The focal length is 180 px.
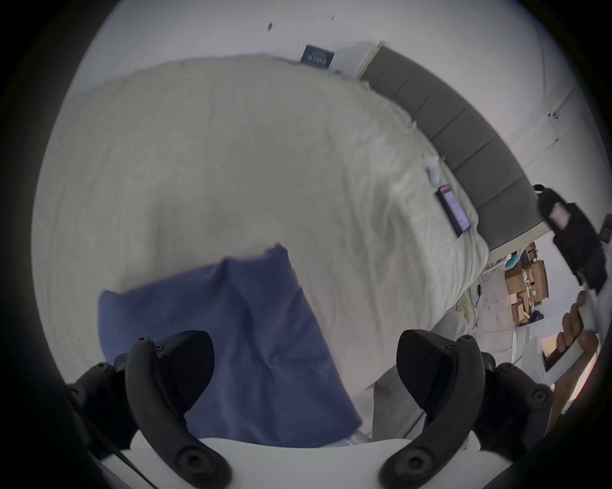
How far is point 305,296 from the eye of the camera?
25.7 centimetres

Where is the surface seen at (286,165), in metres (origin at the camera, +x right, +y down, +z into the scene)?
(-0.045, -0.175, 0.368)

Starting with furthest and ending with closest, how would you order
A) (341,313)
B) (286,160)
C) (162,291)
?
(286,160)
(341,313)
(162,291)

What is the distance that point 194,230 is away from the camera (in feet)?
0.744

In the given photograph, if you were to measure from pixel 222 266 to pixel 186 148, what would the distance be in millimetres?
278

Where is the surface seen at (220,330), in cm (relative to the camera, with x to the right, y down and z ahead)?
(-10.9, 10.8, 19.6)

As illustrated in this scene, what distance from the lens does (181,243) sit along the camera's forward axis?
210mm

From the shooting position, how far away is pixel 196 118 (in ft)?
1.153

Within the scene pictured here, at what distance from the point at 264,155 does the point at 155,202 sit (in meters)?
0.243

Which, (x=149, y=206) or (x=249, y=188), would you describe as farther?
(x=249, y=188)

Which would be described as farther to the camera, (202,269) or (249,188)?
(249,188)

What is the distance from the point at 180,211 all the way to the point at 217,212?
0.061 metres

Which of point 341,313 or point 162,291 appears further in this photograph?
point 341,313

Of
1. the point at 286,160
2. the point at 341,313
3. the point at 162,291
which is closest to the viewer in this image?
the point at 162,291

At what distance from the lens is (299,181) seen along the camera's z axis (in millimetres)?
357

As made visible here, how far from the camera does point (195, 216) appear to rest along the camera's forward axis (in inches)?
9.29

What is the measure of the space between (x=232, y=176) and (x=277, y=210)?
109 millimetres

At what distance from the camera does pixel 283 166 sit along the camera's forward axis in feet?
1.189

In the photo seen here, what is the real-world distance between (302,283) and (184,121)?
0.504 meters

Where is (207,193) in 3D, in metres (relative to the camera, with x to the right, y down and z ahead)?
(-0.163, -0.085, 0.262)

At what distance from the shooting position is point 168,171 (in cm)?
24.7

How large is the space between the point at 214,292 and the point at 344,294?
7.81 inches

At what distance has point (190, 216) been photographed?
23.2cm
